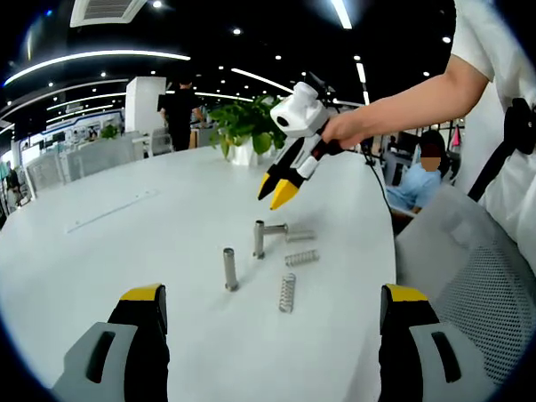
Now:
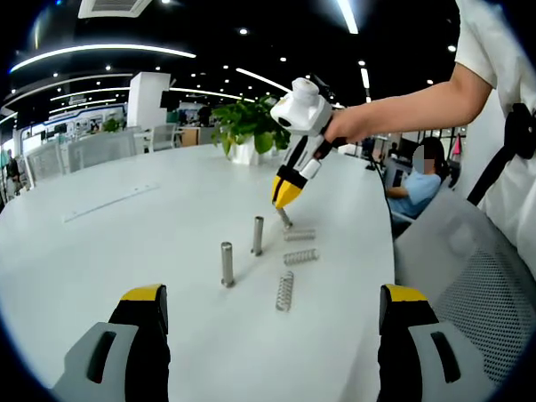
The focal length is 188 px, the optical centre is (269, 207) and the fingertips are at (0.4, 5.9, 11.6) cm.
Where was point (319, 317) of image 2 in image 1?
[321, 317]
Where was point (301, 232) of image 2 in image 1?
[302, 233]
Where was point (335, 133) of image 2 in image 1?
[332, 134]
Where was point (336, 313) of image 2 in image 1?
[338, 313]
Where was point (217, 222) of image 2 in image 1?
[217, 225]
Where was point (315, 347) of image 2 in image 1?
[317, 347]
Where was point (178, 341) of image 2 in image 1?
[181, 347]
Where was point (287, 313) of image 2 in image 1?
[289, 315]
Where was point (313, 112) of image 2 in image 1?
[310, 112]
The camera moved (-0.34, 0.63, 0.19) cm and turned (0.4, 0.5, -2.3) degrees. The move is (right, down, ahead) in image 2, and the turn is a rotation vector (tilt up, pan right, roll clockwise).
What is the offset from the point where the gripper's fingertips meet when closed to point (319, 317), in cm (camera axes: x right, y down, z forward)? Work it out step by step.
In image 1: (321, 317)
Lens distortion: too large to triangulate
Depth ≈ 17.3 cm
Right of the camera ≈ 5.4 cm
Down from the camera ≈ 11.8 cm
From the fingertips = (right, down, depth) − fingertips = (5.4, 11.8, 17.3) − (0.4, 5.9, 11.6) = (5.0, 5.9, 5.7) cm
If I closed now, would that point be between the fingertips? no
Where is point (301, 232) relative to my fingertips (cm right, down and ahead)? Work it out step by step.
In image 1: (302, 233)
Lens distortion: small
With the camera's turn undone = (302, 233) rotated by (-0.4, -0.5, 2.3) degrees = (299, 236)
Shift in y = 236 − 232 = 4 px, too small to triangulate
Depth ≈ 31.6 cm
Right of the camera ≈ 5.6 cm
Down from the camera ≈ 4.3 cm
From the fingertips = (right, down, depth) − fingertips = (5.6, 4.3, 31.6) − (0.4, 5.9, 11.6) = (5.2, -1.6, 20.0) cm
If I closed now, would that point be between the fingertips? no
